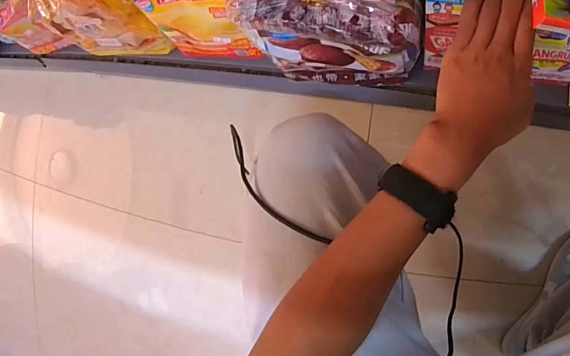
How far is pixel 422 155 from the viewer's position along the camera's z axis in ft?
0.99

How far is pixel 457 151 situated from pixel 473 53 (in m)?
0.08

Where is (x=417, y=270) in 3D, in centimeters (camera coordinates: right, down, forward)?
(20.8, 15.3, 63.1)

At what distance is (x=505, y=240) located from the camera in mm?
608

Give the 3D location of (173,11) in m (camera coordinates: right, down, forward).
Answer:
(-0.135, -0.185, 0.436)

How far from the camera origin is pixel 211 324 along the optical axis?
76.7 centimetres

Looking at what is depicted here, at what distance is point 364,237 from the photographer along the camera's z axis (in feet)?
0.95

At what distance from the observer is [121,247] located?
32.57 inches

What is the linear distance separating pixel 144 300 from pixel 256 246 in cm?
51.5

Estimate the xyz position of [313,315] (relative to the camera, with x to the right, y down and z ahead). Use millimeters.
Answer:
(17, 98, 283)

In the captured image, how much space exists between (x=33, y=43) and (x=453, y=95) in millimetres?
694

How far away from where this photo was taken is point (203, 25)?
0.45m

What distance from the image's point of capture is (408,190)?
0.29 metres

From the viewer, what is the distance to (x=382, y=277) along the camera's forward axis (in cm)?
29.3

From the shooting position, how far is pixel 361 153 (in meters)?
0.44

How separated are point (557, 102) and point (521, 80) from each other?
192mm
